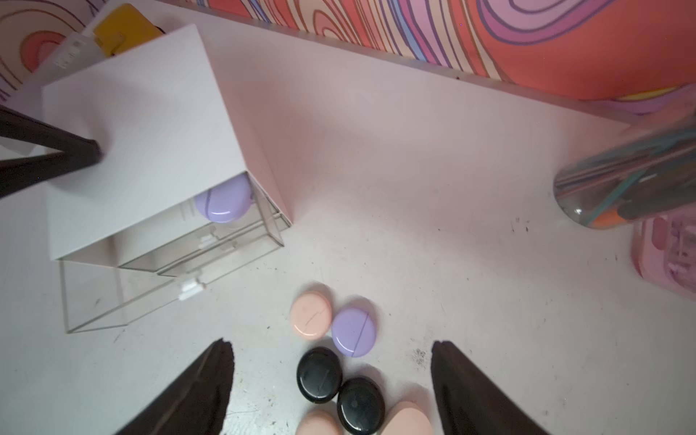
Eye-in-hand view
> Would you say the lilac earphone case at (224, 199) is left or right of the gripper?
left
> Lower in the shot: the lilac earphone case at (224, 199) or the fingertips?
the fingertips
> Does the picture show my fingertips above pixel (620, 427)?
yes
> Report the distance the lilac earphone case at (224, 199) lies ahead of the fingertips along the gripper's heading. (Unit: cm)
12.5 cm
